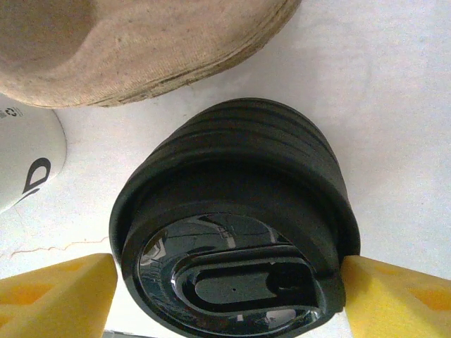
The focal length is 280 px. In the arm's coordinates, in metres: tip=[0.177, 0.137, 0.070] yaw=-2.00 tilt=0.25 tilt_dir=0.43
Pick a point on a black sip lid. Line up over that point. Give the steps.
Black sip lid: pixel (234, 230)
Spot straight below the gripper: (228, 267)
Gap right in the picture ≈ 0.003 m
Gap up in the picture ≈ 0.019 m
Picture right, in the arm's axes = (cos(yaw), sin(yaw)) = (cos(-2.00), sin(-2.00)) = (-0.416, -0.909)
Picture up, in the arm's axes = (-sin(yaw), cos(yaw)) = (0.909, -0.416)
Move = gap right * picture right + gap up * picture up = 0.003 * (-0.416, -0.909) + 0.019 * (0.909, -0.416) = (0.016, -0.011) m
Target = tip + move = (0.177, 0.137) + (0.016, -0.011) = (0.193, 0.126) m
Length of the move = sqrt(0.016^2 + (-0.011)^2) = 0.019 m
Lined up already (within 0.02 m)? 0.019 < 0.02, so yes
